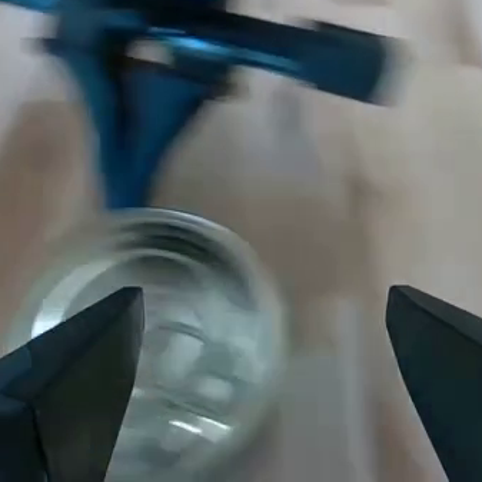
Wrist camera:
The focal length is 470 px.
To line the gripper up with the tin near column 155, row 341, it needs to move 1.5 inches to the left.
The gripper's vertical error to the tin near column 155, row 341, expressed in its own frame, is 1.7 inches down.
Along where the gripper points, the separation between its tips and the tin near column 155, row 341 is 2.0 inches.
